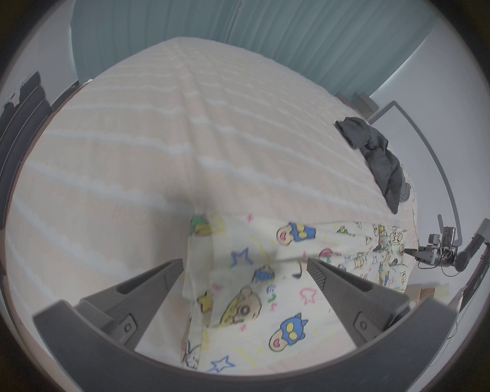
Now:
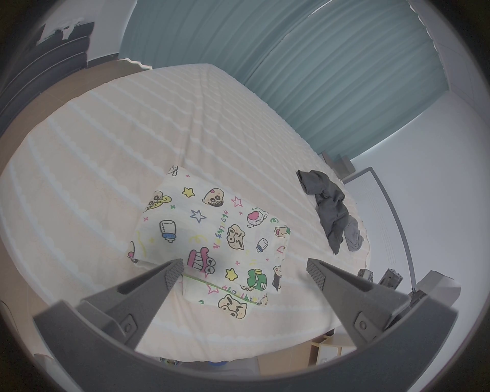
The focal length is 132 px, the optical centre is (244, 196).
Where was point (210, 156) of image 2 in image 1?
[234, 137]
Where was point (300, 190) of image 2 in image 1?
[347, 147]
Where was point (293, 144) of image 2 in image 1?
[312, 91]
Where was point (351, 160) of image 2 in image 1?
[371, 96]
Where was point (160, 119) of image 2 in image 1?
[135, 113]
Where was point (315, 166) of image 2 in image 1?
[342, 111]
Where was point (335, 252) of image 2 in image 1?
[394, 211]
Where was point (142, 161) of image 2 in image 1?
[126, 196]
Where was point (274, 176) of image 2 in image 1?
[319, 138]
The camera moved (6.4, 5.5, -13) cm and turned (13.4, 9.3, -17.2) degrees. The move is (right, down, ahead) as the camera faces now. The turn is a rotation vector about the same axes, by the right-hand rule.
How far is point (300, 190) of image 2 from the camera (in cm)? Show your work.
In image 1: (347, 147)
Lens distortion: too large to triangulate
Estimated depth ≈ 59.9 cm
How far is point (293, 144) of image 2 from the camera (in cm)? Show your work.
In image 1: (312, 91)
Lens distortion: too large to triangulate
Estimated depth ≈ 88.4 cm
